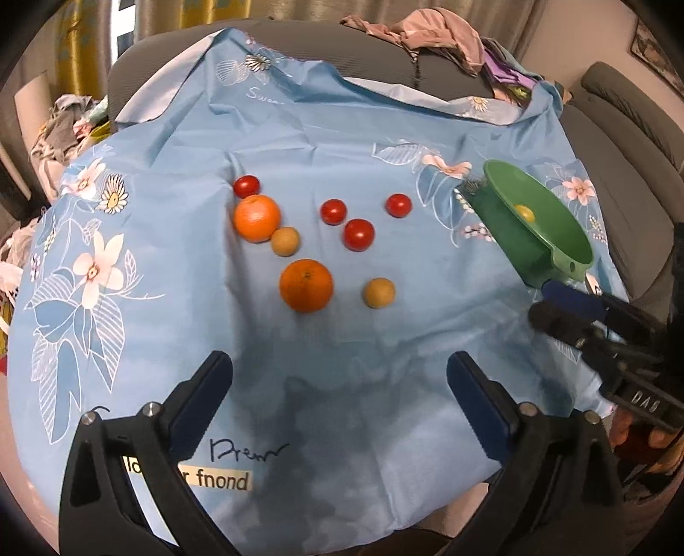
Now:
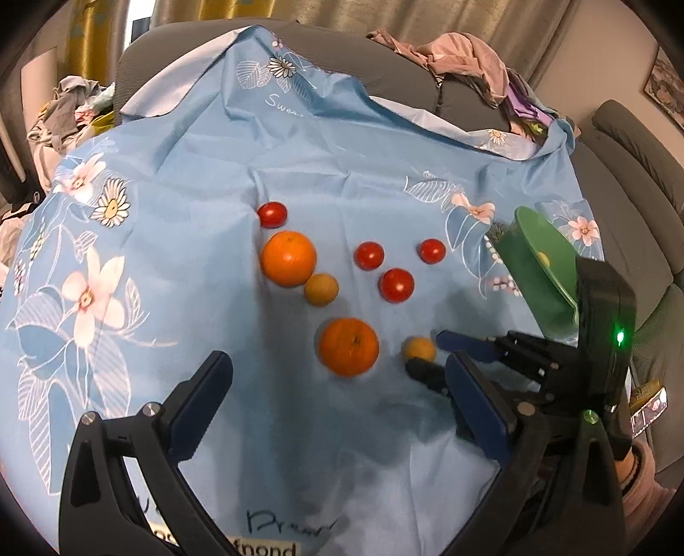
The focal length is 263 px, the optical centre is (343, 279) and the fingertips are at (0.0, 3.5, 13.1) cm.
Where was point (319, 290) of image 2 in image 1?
[281, 241]
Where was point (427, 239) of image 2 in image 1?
[393, 195]
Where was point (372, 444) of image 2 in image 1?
[324, 374]
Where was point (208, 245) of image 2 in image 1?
[189, 216]
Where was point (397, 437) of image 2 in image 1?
[352, 370]
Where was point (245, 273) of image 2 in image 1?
[220, 235]
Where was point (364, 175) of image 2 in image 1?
[333, 146]
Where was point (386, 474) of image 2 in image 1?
[337, 404]
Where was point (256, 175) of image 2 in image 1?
[232, 156]
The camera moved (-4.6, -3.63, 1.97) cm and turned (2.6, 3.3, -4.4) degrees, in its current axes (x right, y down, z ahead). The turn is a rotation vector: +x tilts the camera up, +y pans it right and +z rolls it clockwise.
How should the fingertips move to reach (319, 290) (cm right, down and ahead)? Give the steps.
Match in image 1: (281, 241)
Lens distortion: small
With the camera's turn undone = (281, 241) rotated by (-2.6, -3.3, 4.4) degrees = (268, 247)
Disparity in x = 268 - 319 = -51 px
Pixels from centre = 268 - 343 = -75 px
Depth = (focal length · move right - pixels from centre · move ahead) / disparity = (263 · (-4.6) - (-75) · 1.97) / (-51) = (-1209.8 - (-147.75)) / (-51) = -1062.05 / (-51) = 20.8 cm
Right of the camera = (x - centre x) · depth / focal length = (319 - 343) · 20.8 / 263 = -1.9 cm
Down from the camera = (y - centre y) · depth / focal length = (290 - 279) · 20.8 / 263 = 0.9 cm
From the fingertips = (right, down, depth) - fingertips = (-1.9, 0.9, 20.8) - (0.0, 3.5, 13.1) = (-1.9, -2.6, 7.7) cm
Between the fingers? no
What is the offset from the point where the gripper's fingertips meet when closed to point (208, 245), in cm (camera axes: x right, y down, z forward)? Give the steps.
Match in image 1: (189, 216)
Lens distortion: too large to triangulate
Depth by eye ≈ 20.1 cm
Right of the camera ≈ -11.5 cm
Down from the camera ≈ -2.9 cm
From the fingertips = (right, down, depth) - fingertips = (-11.5, -2.9, 20.1) - (0.0, 3.5, 13.1) = (-11.5, -6.4, 7.0) cm
Between the fingers? no
